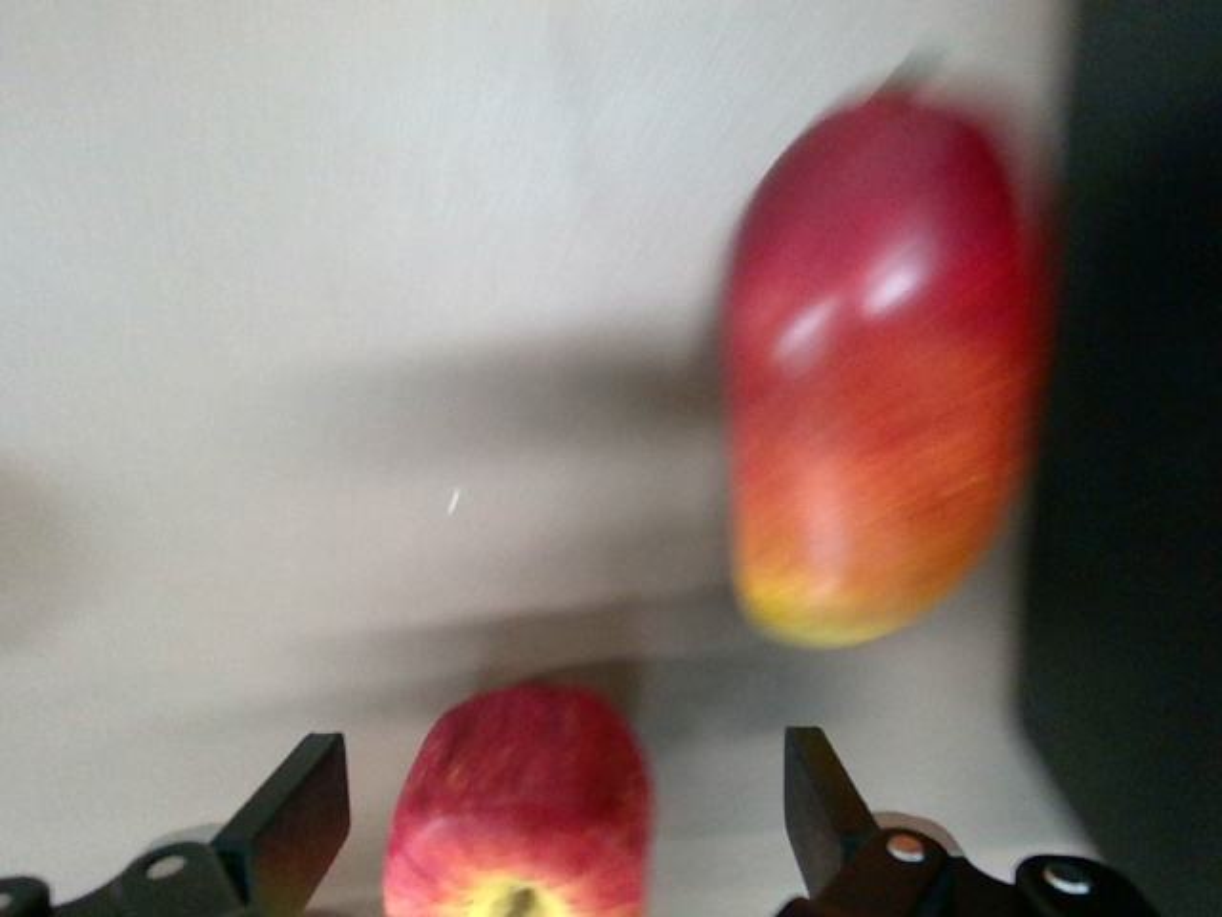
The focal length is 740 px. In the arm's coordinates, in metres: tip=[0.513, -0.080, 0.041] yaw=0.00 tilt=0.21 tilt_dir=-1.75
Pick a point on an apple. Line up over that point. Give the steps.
Apple: at (516, 805)
Where the gripper would land: (586, 635)
Gap right in the picture ≈ -0.012 m
Gap up in the picture ≈ -0.010 m
Picture right, in the arm's axes = (cos(yaw), sin(yaw)) = (cos(0.00), sin(0.00)) = (1.000, 0.000)
Picture up, in the arm's axes = (-sin(yaw), cos(yaw)) = (0.000, 1.000)
Move = gap right × picture right + gap up × picture up = -0.012 × (1.000, 0.000) + (-0.010) × (0.000, 1.000) = (-0.012, -0.010) m
New position = tip + move = (0.513, -0.080) + (-0.012, -0.010) = (0.501, -0.090) m
Distance to move = √((-0.012)² + (-0.010)²) = 0.016 m
Lined up already (within 0.02 m)? 0.016 < 0.02, so yes
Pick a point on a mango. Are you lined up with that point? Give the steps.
Mango: at (881, 375)
Where the gripper would land: (586, 635)
Gap right in the picture ≈ 0.060 m
Gap up in the picture ≈ 0.083 m
Picture right, in the arm's axes = (cos(yaw), sin(yaw)) = (cos(0.00), sin(0.00)) = (1.000, 0.000)
Picture up, in the arm's axes = (-sin(yaw), cos(yaw)) = (0.000, 1.000)
Move = gap right × picture right + gap up × picture up = 0.060 × (1.000, 0.000) + 0.083 × (0.000, 1.000) = (0.060, 0.083) m
New position = tip + move = (0.513, -0.080) + (0.060, 0.083) = (0.573, 0.003) m
Distance to move = √(0.060² + 0.083²) = 0.102 m
Lined up (within 0.02 m)? 0.102 ≥ 0.02, so no
